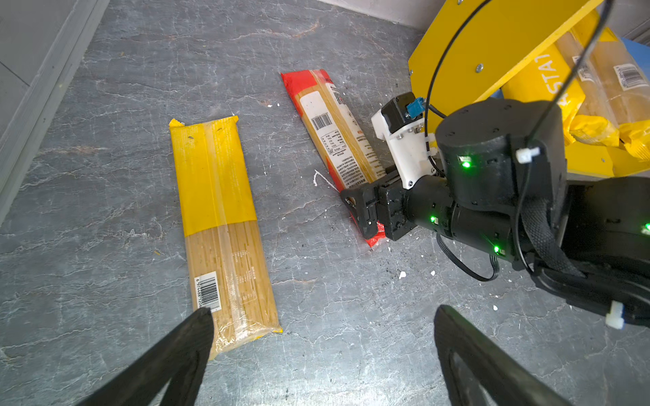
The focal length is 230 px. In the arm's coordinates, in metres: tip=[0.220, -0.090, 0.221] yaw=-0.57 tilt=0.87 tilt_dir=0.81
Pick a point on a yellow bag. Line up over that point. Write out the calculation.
Yellow bag: at (222, 225)
Spot straight below the gripper: (286, 301)
Error right in the picture ≈ -0.081 m
Error up in the picture ≈ 0.081 m
Picture right, in the arm's axes = (cos(yaw), sin(yaw)) = (cos(-0.57), sin(-0.57)) = (0.842, -0.540)
Picture up, in the arm's axes = (-sin(yaw), cos(yaw)) = (0.540, 0.842)
Move = error right × picture right + error up × picture up = -0.081 × (0.842, -0.540) + 0.081 × (0.540, 0.842) = (-0.024, 0.112) m
New position = tip + move = (0.220, -0.090) + (-0.024, 0.112) = (0.196, 0.022) m
Length of the move = √((-0.024)² + 0.112²) = 0.115 m
Lined up before moving (within 0.02 m)? 0.115 ≥ 0.02, so no
